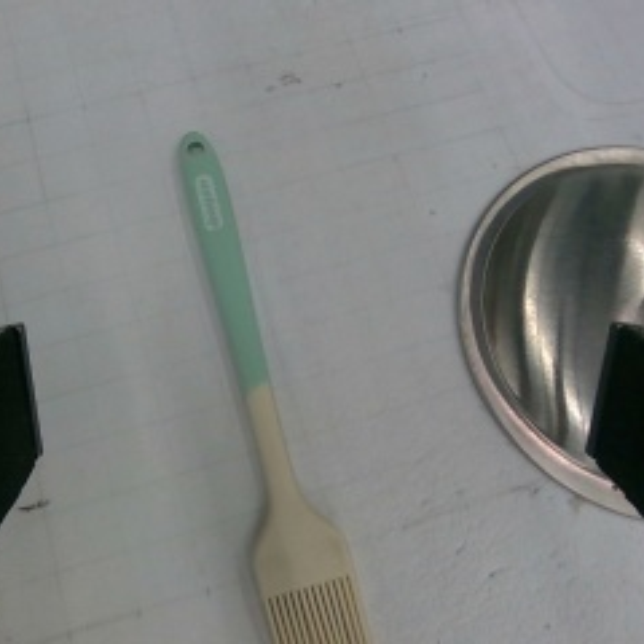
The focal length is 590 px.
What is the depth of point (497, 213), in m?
0.23
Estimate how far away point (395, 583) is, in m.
0.20
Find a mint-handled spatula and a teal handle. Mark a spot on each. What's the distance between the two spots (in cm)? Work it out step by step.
Mint-handled spatula: pixel (301, 562), depth ~ 19.8 cm
Teal handle: pixel (207, 194), depth ~ 23.5 cm
Difference in the image plane ~ 13.8 cm
Depth difference = 23.5 - 19.8 = 3.7 cm
Total distance = sqrt(difference in the image plane**2 + depth difference**2) = sqrt(13.8**2 + 3.7**2) = 14.3 cm
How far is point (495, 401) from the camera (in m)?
0.21
